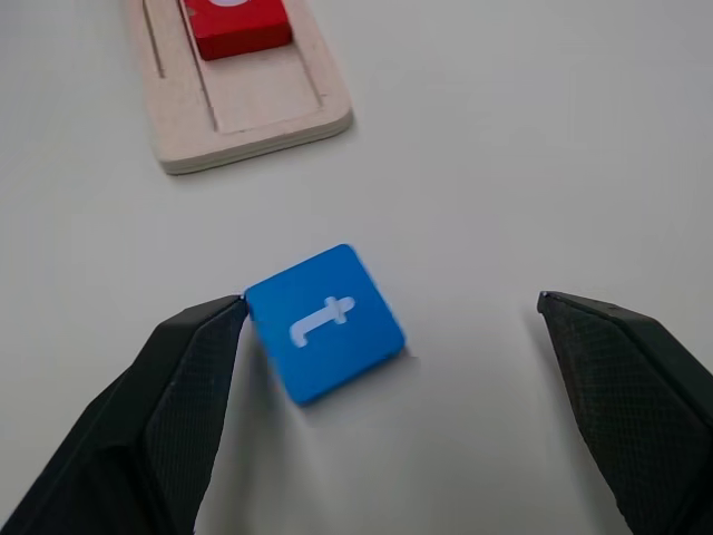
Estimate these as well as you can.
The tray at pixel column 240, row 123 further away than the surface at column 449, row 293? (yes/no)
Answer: yes
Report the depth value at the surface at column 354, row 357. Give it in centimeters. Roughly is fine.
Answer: 10 cm
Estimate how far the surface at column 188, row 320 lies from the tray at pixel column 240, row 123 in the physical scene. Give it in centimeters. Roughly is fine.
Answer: 8 cm
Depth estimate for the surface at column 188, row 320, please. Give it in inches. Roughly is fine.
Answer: 3 in
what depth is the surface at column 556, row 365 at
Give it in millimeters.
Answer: 109 mm
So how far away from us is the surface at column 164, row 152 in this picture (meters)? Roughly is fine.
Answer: 0.12 m
